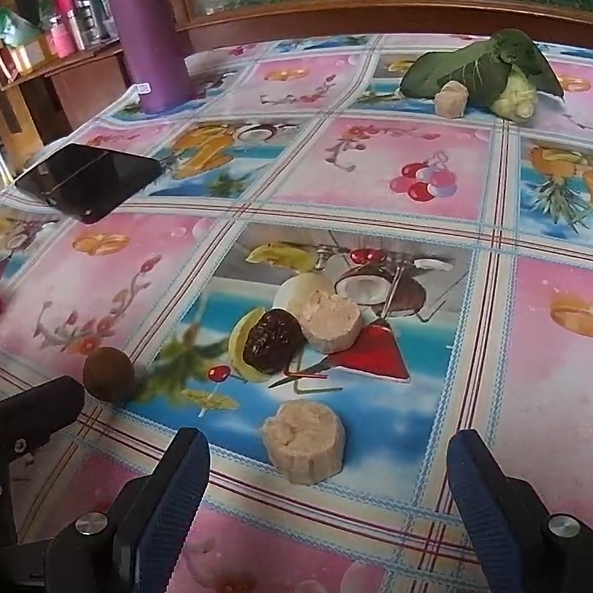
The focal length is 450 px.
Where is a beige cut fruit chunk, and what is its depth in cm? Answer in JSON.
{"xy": [304, 439], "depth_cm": 13.9}
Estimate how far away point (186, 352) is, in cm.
19.2
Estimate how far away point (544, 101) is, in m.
0.329
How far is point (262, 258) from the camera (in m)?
0.226
